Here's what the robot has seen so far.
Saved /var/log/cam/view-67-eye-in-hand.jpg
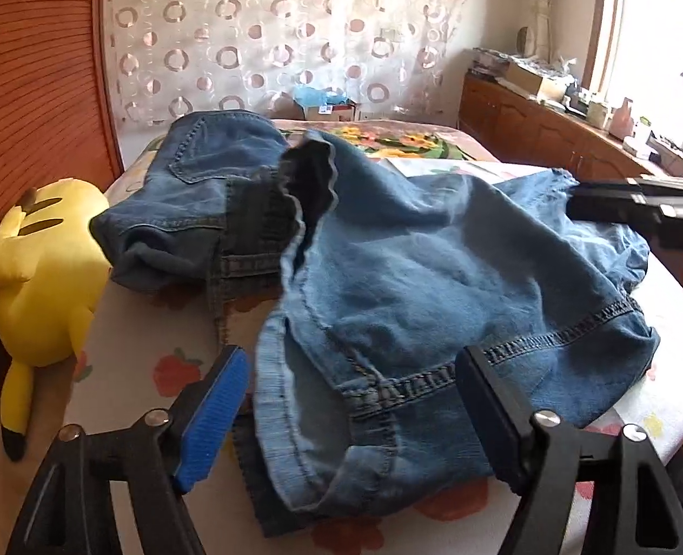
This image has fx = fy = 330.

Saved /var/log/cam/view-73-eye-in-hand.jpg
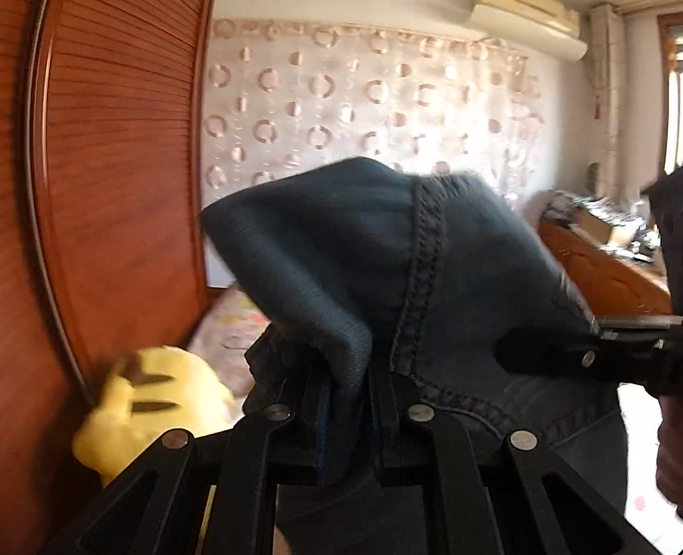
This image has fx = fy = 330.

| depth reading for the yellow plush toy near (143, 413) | 1.5 feet. |
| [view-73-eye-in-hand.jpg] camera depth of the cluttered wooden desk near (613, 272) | 4.5 feet. |
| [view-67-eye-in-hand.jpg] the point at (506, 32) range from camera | 5.4 feet. |
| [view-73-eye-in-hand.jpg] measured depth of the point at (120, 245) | 2.0 feet. |
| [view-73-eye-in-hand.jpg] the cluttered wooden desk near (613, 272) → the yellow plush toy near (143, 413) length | 6.6 feet. |
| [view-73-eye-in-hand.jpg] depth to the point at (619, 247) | 4.7 feet. |
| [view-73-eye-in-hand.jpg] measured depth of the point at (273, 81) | 5.4 feet. |
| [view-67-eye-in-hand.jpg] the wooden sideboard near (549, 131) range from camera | 4.5 feet. |
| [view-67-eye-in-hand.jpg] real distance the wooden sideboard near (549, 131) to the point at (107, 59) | 8.3 feet. |
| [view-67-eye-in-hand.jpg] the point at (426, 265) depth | 0.6 feet. |
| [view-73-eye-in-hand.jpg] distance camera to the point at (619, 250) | 4.6 feet. |
